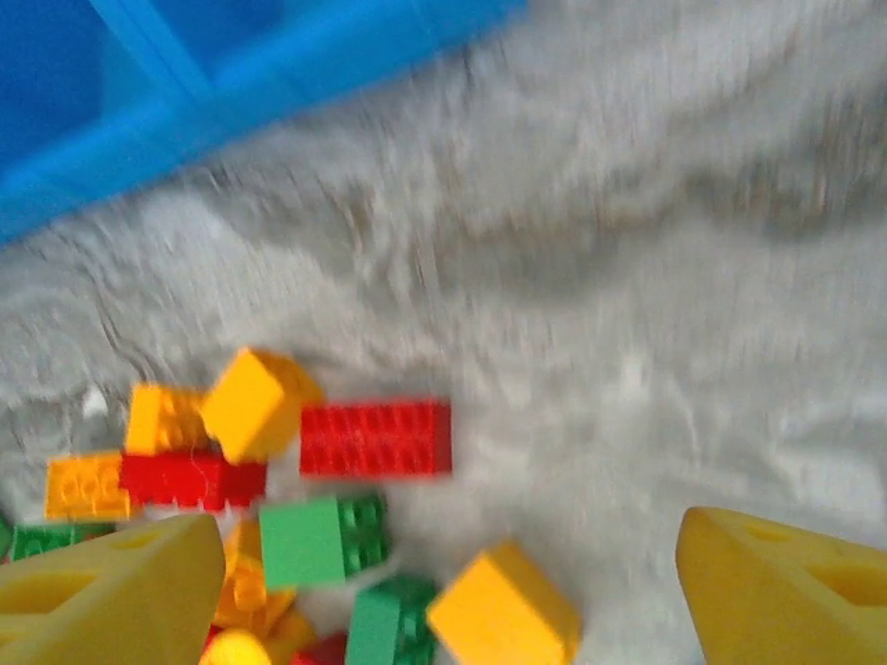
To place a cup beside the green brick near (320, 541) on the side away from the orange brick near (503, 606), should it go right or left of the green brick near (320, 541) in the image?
left
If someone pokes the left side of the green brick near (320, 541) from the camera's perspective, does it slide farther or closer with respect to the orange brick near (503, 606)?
closer
